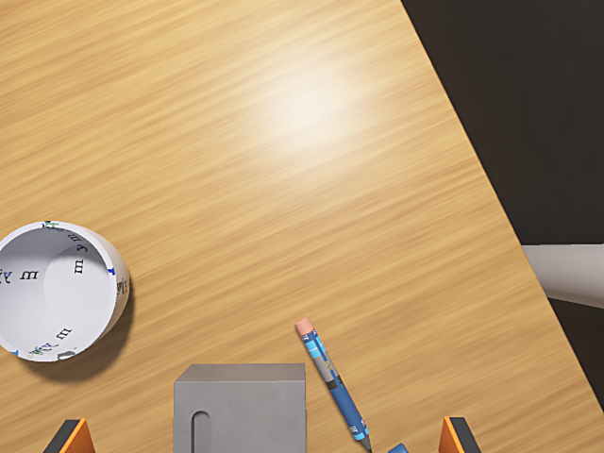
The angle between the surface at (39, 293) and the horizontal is 60 degrees.
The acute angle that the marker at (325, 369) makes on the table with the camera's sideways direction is 62 degrees.
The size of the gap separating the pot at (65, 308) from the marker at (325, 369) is 136 mm.
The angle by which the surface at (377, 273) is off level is 0 degrees.
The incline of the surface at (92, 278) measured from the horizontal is 0 degrees.
